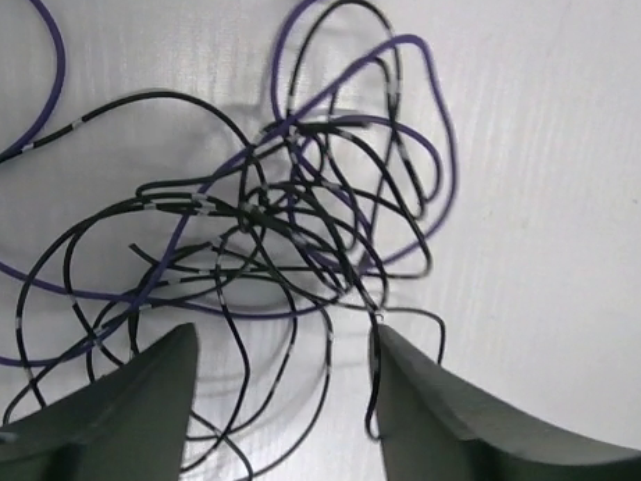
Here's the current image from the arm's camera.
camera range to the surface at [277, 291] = 163 mm
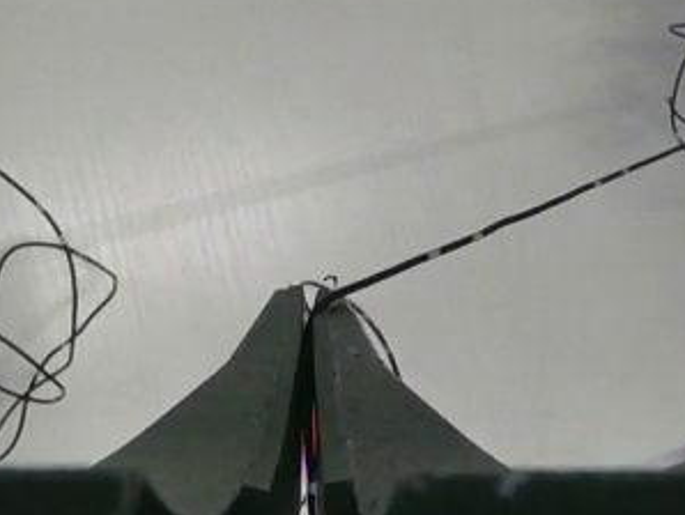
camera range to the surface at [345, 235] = 389 mm
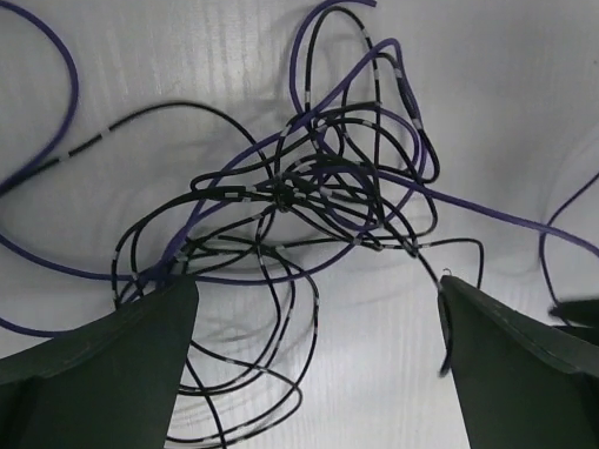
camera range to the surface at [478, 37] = 161 mm
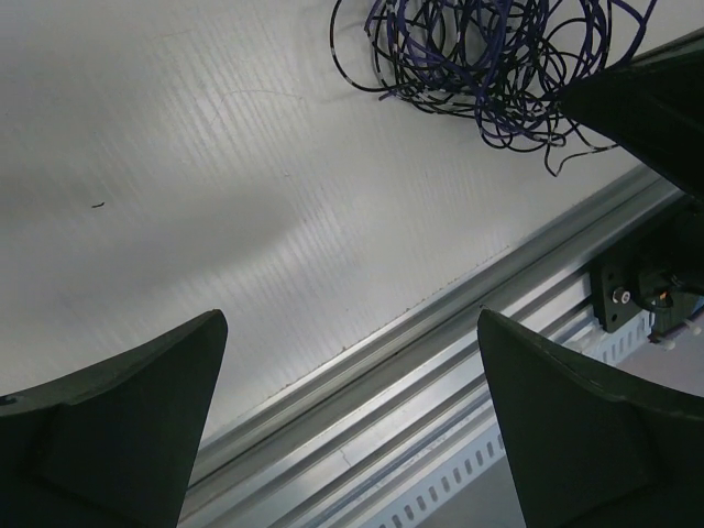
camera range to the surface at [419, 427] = 292 mm
